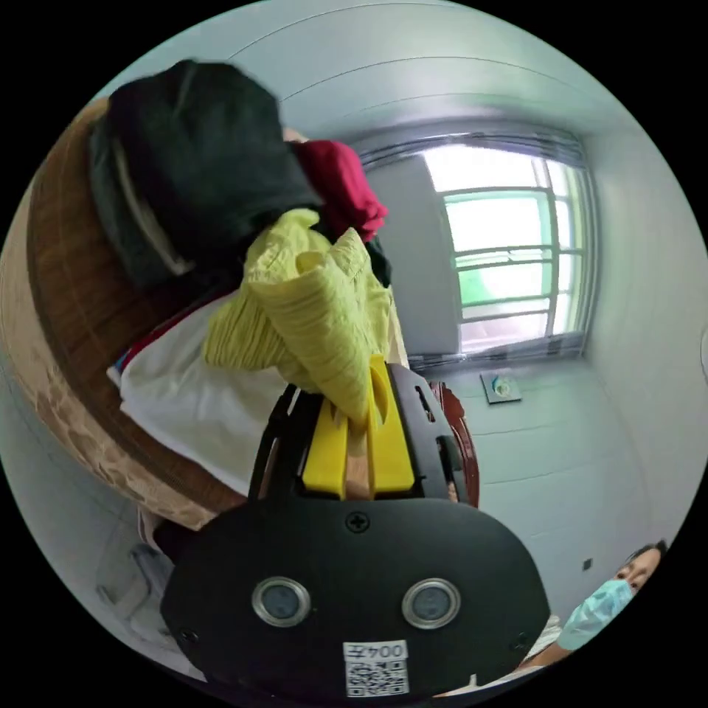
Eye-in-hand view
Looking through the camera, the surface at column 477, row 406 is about 8 feet away.
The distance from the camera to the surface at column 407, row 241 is 7 feet.
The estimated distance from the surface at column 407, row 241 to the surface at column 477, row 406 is 7 feet.
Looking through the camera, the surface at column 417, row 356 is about 10 feet away.
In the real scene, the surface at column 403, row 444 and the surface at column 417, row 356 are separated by 10 feet, point to point.
